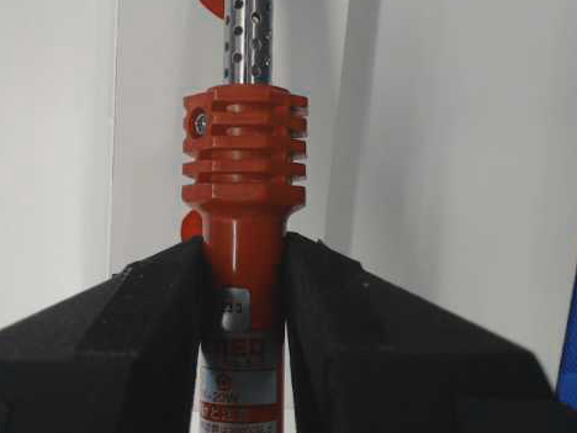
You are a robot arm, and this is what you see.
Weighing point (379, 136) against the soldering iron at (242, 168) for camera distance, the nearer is the soldering iron at (242, 168).
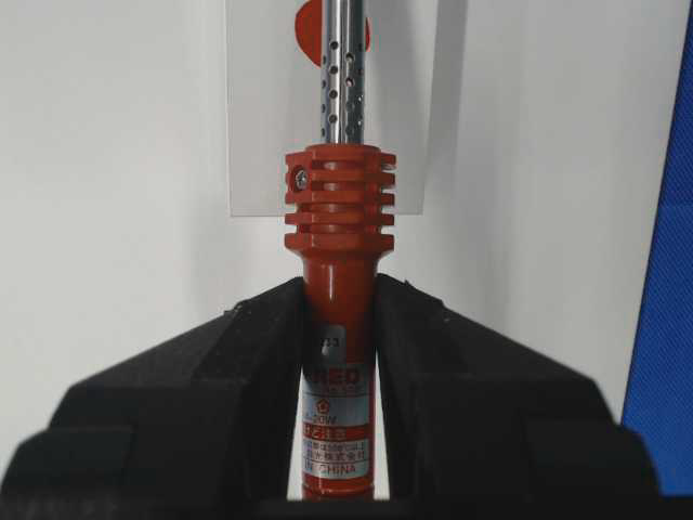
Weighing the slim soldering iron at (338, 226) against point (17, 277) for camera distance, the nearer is the slim soldering iron at (338, 226).
